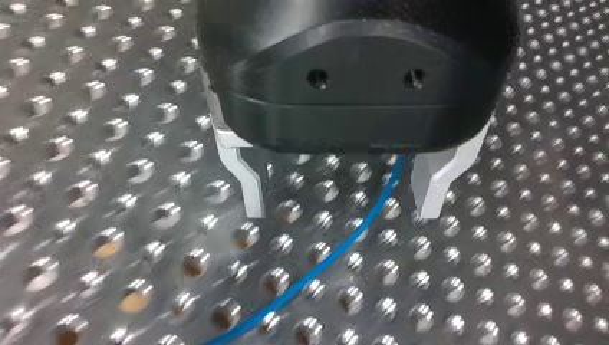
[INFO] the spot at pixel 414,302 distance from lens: 6.5 inches
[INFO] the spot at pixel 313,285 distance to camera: 6.2 inches
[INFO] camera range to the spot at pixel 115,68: 7.0 inches
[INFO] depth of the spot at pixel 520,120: 9.6 inches
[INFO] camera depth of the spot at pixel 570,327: 7.2 inches
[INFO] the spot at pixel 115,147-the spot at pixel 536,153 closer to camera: the spot at pixel 115,147
